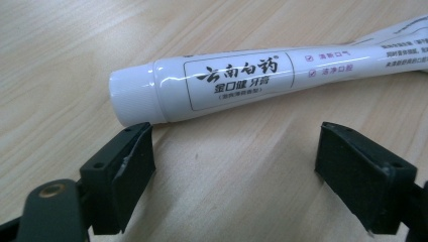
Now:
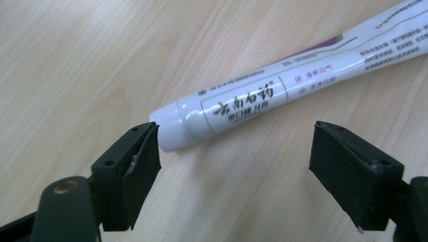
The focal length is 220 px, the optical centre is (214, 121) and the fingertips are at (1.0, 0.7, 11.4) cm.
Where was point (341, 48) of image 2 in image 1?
[357, 45]
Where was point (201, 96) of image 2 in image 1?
[186, 58]
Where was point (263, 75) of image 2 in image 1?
[267, 50]
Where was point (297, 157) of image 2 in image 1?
[296, 159]
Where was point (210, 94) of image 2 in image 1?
[198, 58]
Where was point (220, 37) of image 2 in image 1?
[220, 25]
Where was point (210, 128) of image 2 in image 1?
[189, 101]
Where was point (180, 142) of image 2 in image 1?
[145, 114]
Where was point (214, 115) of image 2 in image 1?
[198, 80]
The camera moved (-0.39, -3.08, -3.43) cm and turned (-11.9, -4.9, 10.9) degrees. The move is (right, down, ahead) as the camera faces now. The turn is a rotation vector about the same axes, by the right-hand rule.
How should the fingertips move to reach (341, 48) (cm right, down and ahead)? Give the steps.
Match in image 1: (357, 45)
Lens distortion: small
With the camera's turn undone = (357, 45) rotated by (11.9, 4.9, -10.9) degrees = (380, -52)
Disparity in y = -52 − 48 = -100 px
Pixels from centre = -52 − 121 = -173 px
Depth = (focal length × move down − pixels from centre × move ahead) / disparity = (220 × (-3.08) − (-173) × (-3.43)) / (-100) = (-677.6 − 593.39) / (-100) = -1270.99 / (-100) = 12.7 cm
Right of the camera = (x − centre x) × depth / focal length = (341 − 214) × 12.7 / 220 = 7.3 cm
Down from the camera = (y − centre y) × depth / focal length = (48 − 121) × 12.7 / 220 = -4.2 cm
From the fingertips = (right, down, depth) − fingertips = (7.3, -4.2, 12.7) − (1.0, 0.7, 11.4) = (6.3, -4.9, 1.3) cm
Between the fingers? no
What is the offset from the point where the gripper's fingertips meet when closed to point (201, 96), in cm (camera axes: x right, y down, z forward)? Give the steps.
Match in image 1: (186, 58)
Lens distortion: small
With the camera's turn undone = (186, 58) rotated by (11.9, 4.9, -10.9) degrees = (187, 11)
Disparity in y = 11 − 96 = -85 px
Pixels from centre = 11 − 121 = -110 px
Depth = (focal length × move down − pixels from centre × move ahead) / disparity = (220 × (-3.08) − (-110) × (-3.43)) / (-85) = (-677.6 − 377.3) / (-85) = -1054.9 / (-85) = 12.4 cm
Right of the camera = (x − centre x) × depth / focal length = (201 − 214) × 12.4 / 220 = -0.7 cm
Down from the camera = (y − centre y) × depth / focal length = (96 − 121) × 12.4 / 220 = -1.4 cm
From the fingertips = (right, down, depth) − fingertips = (-0.7, -1.4, 12.4) − (1.0, 0.7, 11.4) = (-1.7, -2.1, 1.0) cm
Between the fingers? no
